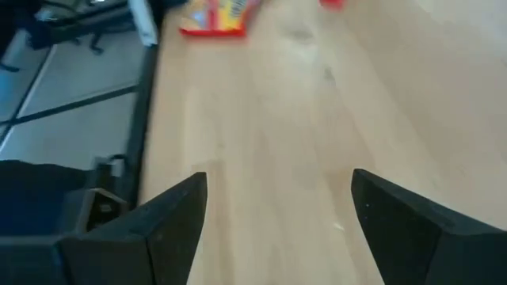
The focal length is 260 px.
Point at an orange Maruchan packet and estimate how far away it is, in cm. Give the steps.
Location: (215, 18)
Opposite edges: (182, 18), (249, 18)
Size in the image = 249 − 182 = 67 px
Real size ≈ 10.9 cm
Distance = focal length × real size / size in the image = 260 × 10.9 / 67 = 42.3 cm
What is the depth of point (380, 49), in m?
0.306
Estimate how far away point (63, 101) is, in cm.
176.0
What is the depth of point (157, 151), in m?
0.296
